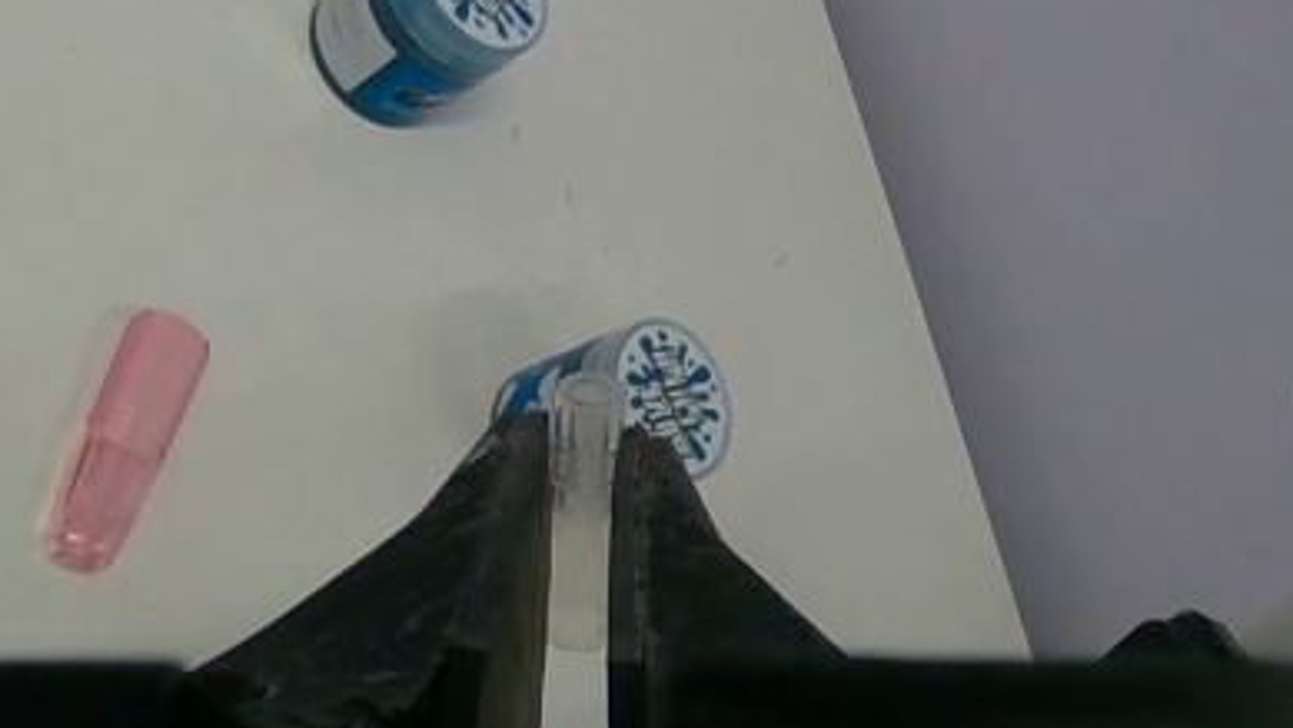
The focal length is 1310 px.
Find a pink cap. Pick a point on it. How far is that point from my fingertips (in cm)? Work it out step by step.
Where the fingertips would meet: at (581, 457), depth ≈ 14.9 cm
Pink cap: at (157, 364), depth ≈ 40.9 cm
Ahead = object depth − fingertip depth = 40.9 − 14.9 = 26.0 cm
Right of the fingertips ≈ -14.4 cm
Down from the fingertips ≈ 0.0 cm
Distance = √(ahead² + right² + down²) = √(26.0² + (-14.4)² + 0.0²) = 29.7 cm
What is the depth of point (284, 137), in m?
0.485
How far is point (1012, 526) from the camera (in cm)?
79.2
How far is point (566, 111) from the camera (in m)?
0.602
